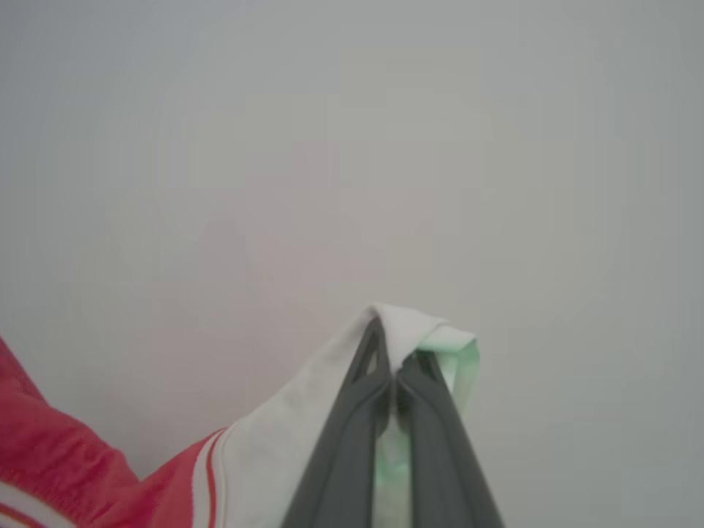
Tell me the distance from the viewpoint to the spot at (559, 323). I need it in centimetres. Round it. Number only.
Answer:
28
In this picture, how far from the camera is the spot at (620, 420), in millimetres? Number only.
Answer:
268
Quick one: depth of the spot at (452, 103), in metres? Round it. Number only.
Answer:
0.31
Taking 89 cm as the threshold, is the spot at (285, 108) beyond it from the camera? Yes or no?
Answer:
No.
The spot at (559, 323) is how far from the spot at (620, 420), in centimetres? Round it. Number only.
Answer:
9
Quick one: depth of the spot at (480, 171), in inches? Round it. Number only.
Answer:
12
